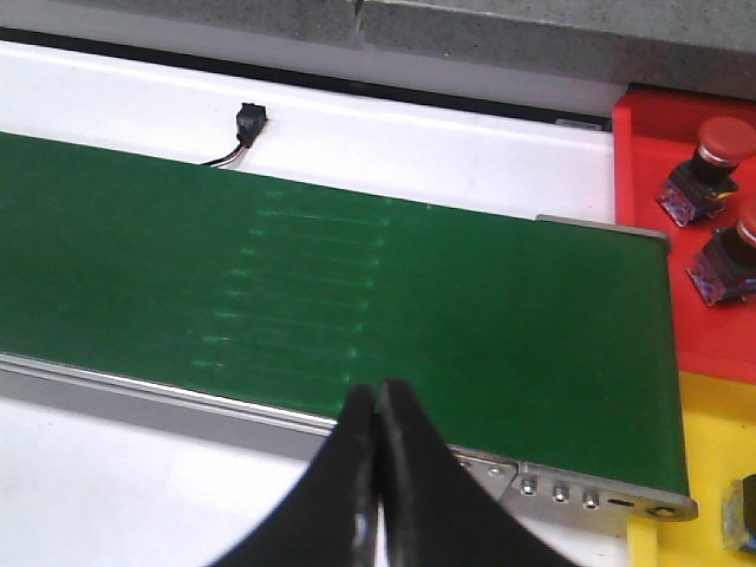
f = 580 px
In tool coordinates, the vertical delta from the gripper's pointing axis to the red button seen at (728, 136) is 1.9 cm up.
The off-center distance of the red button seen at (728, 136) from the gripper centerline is 23.1 cm to the right.
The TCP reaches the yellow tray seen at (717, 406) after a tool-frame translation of 20.0 cm to the right, 12.6 cm down and 19.3 cm forward.
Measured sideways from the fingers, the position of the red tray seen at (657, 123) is 23.0 cm to the right.
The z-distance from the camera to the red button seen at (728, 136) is 38.4 cm.
